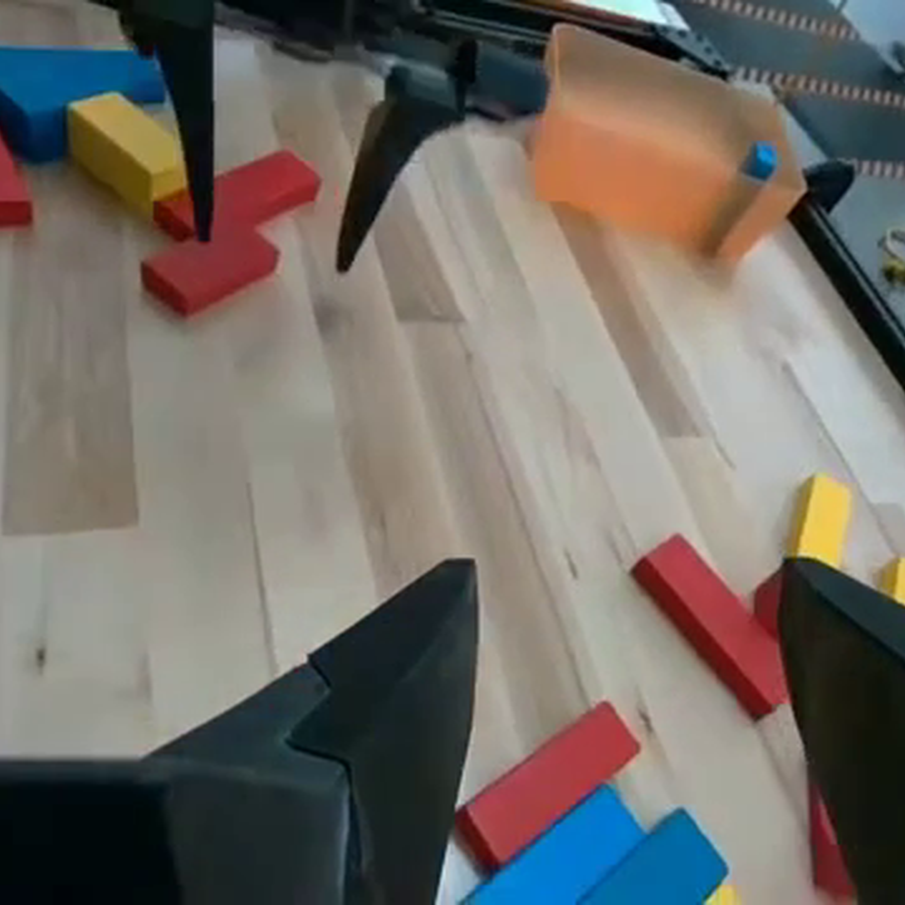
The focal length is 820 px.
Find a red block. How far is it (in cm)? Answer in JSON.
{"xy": [581, 755], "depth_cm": 31.4}
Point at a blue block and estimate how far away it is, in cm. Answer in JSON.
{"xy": [594, 838], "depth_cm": 29.6}
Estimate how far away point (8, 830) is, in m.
0.035
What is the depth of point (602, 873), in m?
0.290
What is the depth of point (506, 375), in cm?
44.3
